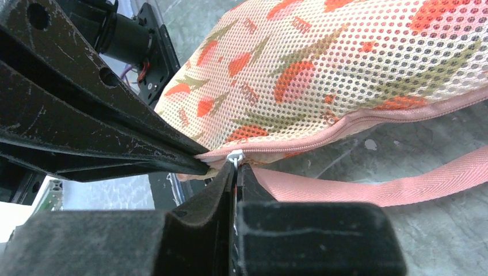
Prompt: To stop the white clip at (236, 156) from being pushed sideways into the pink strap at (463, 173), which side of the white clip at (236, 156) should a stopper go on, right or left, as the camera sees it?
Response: Right

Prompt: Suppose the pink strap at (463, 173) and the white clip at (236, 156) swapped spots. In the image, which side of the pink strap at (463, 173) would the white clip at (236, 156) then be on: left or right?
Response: Right

